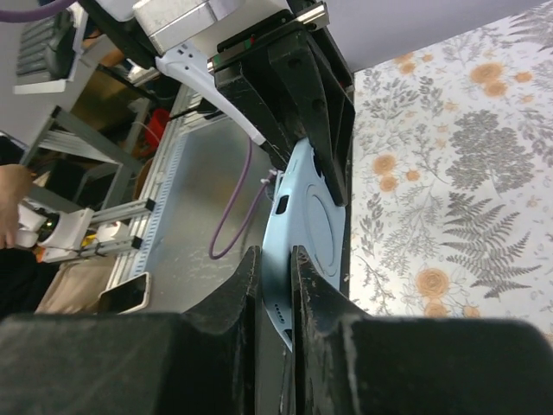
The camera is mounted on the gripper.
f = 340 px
Give the depth of point (x=244, y=162) relative to the camera.
=> 30.2 in
What's the distance to point (x=10, y=144) from the camera position?
=> 72.9 in
distance camera point (x=123, y=118)
=> 116.7 in
